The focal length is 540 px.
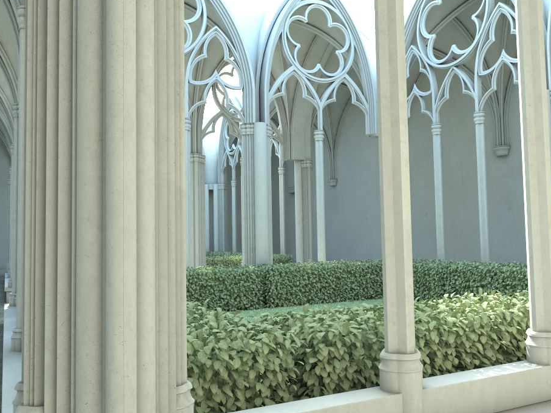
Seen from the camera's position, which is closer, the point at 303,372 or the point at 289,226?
the point at 303,372

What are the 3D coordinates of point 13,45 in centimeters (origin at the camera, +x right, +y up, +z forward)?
(-664, 408, 1374)

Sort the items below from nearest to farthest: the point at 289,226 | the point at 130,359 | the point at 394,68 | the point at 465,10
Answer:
the point at 130,359 < the point at 394,68 < the point at 465,10 < the point at 289,226

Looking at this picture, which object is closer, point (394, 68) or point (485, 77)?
point (394, 68)

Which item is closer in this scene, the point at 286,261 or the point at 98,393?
the point at 98,393

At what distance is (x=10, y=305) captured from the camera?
32.2 feet

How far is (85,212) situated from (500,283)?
8.76 meters

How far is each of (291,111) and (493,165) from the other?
21.4ft

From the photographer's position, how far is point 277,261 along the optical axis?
1778 centimetres

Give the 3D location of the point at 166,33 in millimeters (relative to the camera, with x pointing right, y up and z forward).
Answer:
(-518, 826, 2567)

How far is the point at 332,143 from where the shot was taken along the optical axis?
2381 cm

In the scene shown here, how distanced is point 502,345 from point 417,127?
52.6 ft

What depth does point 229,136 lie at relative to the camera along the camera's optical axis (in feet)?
82.4

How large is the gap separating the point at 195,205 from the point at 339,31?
6.38 metres

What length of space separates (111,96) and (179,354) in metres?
1.21

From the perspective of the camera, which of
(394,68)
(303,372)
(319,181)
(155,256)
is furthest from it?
(319,181)

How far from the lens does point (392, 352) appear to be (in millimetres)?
3126

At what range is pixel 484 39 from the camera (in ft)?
36.7

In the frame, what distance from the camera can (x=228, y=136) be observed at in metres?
25.1

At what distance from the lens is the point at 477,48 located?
37.5 feet

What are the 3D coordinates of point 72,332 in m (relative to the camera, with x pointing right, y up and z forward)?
(-0.84, -0.52, 2.24)

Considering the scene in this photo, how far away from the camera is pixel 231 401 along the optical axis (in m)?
3.04

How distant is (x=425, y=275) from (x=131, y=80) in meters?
9.84
